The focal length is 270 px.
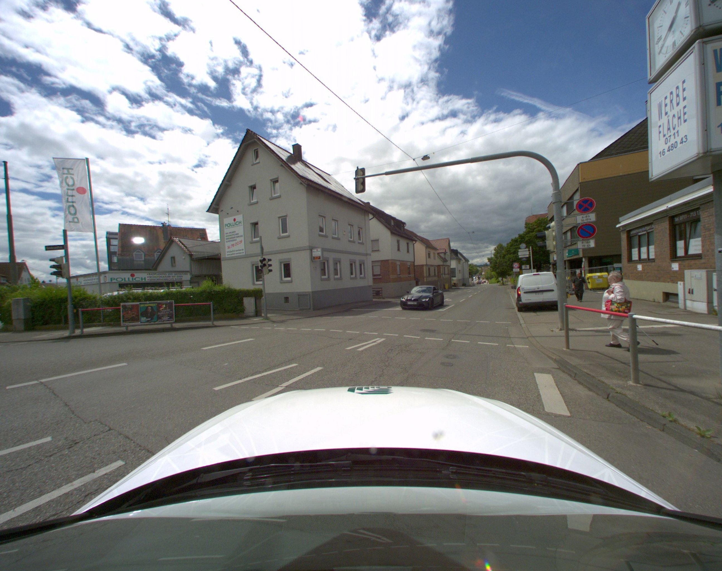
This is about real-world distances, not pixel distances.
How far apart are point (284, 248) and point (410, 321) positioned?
37.8ft

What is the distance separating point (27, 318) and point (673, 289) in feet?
95.5

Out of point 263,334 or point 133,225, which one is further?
point 133,225

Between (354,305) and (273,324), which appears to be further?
(354,305)

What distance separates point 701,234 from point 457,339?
32.8 ft

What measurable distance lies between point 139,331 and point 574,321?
634 inches

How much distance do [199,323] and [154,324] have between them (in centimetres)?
203

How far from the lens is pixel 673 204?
10.5m

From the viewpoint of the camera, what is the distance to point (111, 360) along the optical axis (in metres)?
6.32

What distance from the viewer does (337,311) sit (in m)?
17.1

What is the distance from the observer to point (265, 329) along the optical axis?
1048 cm

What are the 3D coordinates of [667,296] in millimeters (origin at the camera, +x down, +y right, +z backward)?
(541, 13247, -11875)

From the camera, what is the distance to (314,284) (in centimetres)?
1824

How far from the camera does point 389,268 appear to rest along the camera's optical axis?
31255 mm

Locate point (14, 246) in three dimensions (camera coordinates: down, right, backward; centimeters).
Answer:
(-253, -2418, -1855)

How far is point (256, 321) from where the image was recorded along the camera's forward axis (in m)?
13.5

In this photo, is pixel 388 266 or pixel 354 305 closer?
pixel 354 305

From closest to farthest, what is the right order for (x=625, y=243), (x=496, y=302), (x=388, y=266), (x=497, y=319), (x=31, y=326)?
(x=497, y=319)
(x=31, y=326)
(x=625, y=243)
(x=496, y=302)
(x=388, y=266)

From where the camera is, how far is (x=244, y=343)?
24.5ft

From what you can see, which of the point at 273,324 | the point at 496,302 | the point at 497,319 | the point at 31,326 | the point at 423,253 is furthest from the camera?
the point at 423,253

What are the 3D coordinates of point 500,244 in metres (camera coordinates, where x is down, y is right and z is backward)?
(-10.40, 35.99, -71.99)

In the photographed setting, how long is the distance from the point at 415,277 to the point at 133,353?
134ft

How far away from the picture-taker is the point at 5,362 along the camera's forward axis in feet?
22.6
